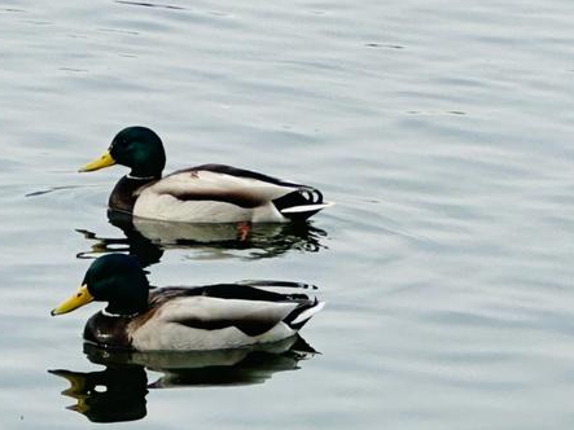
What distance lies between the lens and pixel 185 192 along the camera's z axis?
15.8 m

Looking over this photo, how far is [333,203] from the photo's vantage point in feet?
51.1

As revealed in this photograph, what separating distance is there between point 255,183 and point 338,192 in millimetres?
888

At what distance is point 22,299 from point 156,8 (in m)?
8.44

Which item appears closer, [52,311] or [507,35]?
[52,311]

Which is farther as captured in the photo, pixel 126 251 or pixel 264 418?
pixel 126 251

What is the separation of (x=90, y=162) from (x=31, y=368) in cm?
447

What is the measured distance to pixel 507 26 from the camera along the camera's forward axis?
2138 cm

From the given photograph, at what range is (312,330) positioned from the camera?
43.6 ft

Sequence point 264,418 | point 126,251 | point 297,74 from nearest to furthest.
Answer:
point 264,418 < point 126,251 < point 297,74

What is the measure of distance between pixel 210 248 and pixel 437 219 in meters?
1.60

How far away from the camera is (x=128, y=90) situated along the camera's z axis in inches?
742

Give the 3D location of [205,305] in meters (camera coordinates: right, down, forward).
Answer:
(-0.48, 0.53, 12.99)

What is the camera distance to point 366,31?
20954 mm

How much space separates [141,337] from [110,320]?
213mm

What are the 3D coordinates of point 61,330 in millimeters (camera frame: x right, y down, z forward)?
(-1365, 702, 13261)

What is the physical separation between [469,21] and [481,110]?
3.13 metres

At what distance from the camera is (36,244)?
48.9 ft

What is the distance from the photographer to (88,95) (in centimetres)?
1865

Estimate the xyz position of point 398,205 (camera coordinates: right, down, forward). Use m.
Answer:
(0.80, -0.07, 15.71)

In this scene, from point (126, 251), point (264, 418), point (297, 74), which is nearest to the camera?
point (264, 418)

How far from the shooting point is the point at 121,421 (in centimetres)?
1187

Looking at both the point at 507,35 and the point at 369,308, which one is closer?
the point at 369,308
